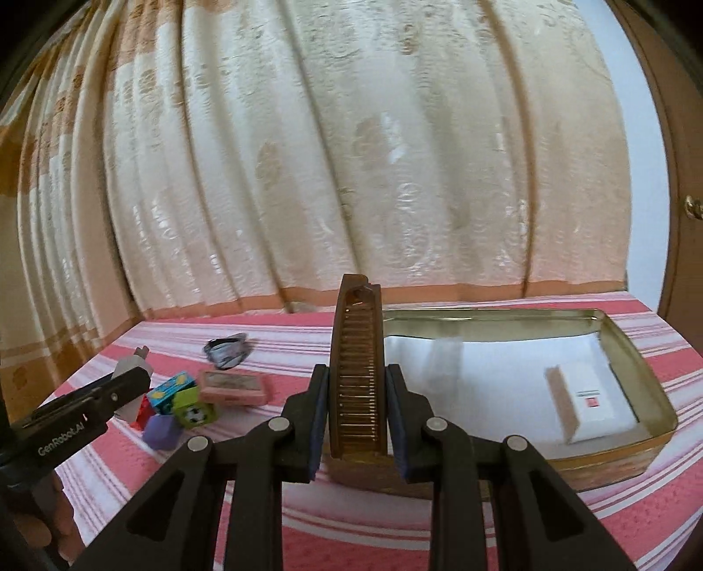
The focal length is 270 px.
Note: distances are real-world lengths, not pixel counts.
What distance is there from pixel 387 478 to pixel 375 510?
3.1cm

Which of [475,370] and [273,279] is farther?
[273,279]

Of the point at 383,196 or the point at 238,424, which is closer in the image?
the point at 238,424

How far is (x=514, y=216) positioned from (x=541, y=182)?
71mm

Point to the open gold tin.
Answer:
(636, 373)

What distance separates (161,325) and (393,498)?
0.633 m

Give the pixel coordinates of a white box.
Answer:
(584, 404)

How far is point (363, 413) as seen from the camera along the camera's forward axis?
0.102m

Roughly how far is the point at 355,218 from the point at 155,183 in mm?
442

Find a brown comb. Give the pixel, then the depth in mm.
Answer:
(356, 343), 124 mm

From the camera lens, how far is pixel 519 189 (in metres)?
0.319

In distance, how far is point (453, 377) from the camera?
25.5 cm

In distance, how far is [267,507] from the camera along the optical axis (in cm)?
4.5

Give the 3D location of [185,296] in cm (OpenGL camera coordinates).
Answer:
(-38.5, 1.3, -52.9)

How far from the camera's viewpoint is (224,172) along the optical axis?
1.227 feet

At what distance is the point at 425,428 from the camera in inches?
2.93

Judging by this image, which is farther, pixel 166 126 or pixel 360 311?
pixel 166 126

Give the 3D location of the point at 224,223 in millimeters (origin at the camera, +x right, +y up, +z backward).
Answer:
(-223, 135, -410)

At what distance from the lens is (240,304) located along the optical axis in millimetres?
504

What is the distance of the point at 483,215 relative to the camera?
359 mm
